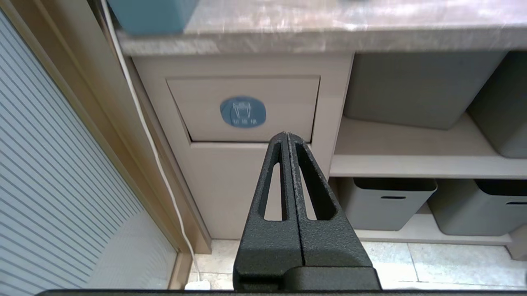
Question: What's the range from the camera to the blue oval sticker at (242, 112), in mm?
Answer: It's 597 mm away.

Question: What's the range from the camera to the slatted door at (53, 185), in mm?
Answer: It's 436 mm away.

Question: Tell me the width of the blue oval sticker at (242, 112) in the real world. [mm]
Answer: The blue oval sticker at (242, 112): about 102 mm.

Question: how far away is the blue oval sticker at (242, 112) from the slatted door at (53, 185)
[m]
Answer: About 0.368 m, straight-line.

